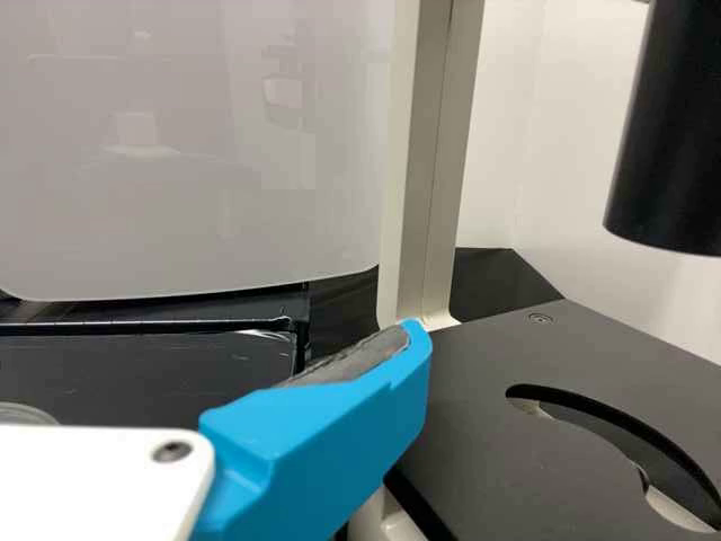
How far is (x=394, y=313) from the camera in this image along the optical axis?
293mm

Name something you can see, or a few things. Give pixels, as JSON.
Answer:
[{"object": "faint pale curve", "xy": [21, 411]}]
